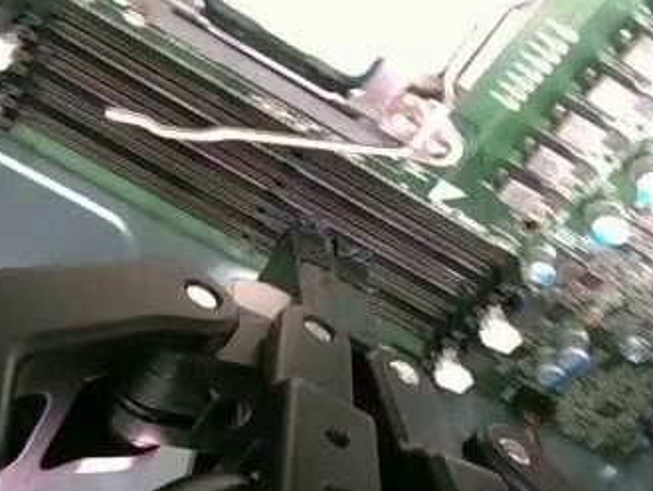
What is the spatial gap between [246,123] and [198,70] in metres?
0.02

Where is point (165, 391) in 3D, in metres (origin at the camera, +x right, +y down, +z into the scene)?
(-0.022, 0.020, 0.105)

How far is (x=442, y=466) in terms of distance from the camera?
0.318 feet

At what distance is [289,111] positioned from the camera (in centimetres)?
20.1

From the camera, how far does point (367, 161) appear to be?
207 millimetres

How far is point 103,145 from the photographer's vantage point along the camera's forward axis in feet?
0.69

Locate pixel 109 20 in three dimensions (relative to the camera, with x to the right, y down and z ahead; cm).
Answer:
(-5.3, -5.4, 19.2)

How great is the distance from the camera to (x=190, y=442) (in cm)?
10.8

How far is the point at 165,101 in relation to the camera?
20.2cm

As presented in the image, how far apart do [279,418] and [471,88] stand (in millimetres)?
121

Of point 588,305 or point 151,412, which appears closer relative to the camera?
point 151,412

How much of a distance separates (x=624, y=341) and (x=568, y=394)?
0.03 meters

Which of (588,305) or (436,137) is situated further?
(588,305)

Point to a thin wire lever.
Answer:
(254, 135)

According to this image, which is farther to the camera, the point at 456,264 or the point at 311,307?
the point at 456,264

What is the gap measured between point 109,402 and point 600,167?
0.14 meters

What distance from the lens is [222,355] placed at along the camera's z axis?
0.11 meters

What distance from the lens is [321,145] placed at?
0.20 m
